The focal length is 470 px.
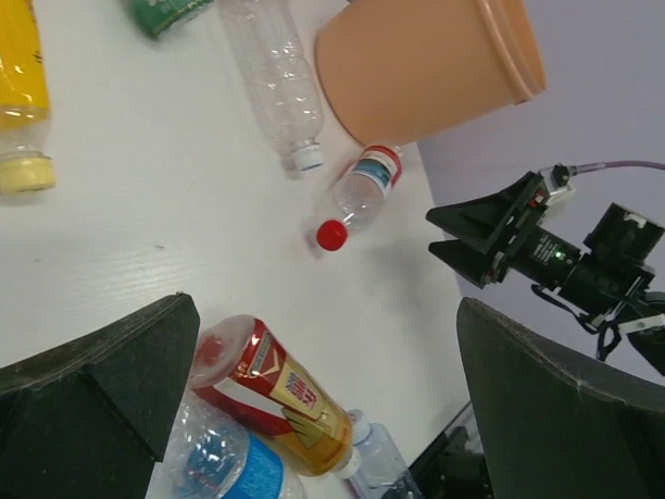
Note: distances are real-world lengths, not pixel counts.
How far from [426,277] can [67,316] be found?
1.825 ft

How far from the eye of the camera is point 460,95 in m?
0.576

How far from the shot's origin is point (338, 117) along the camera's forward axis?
0.658 meters

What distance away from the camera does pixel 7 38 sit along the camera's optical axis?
0.876 feet

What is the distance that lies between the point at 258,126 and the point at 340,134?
0.169m

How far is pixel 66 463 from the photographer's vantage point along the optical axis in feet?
0.265

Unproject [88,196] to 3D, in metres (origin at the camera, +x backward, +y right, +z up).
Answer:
(-0.339, -0.175, 0.038)

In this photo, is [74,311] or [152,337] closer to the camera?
[152,337]

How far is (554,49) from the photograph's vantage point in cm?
78.0

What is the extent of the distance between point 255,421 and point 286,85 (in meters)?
0.342

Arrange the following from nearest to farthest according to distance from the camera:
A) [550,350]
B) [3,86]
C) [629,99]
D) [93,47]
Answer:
[550,350] → [3,86] → [93,47] → [629,99]

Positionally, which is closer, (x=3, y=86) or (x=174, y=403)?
(x=174, y=403)

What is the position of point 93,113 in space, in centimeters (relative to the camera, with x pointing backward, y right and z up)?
(-36.0, -18.2, 10.4)

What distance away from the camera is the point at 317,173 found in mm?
583

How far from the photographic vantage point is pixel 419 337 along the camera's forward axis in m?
0.687

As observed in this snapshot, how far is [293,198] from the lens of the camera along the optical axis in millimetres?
532

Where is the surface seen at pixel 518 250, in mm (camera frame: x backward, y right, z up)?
(-509, 203, -1)

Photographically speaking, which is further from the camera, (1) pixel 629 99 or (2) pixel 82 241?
(1) pixel 629 99

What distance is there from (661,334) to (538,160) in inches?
16.85

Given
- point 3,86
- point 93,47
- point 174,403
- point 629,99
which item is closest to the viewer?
point 174,403

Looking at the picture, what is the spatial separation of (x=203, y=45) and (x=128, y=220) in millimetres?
221

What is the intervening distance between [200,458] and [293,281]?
22.5 cm

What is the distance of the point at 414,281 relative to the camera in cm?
72.1
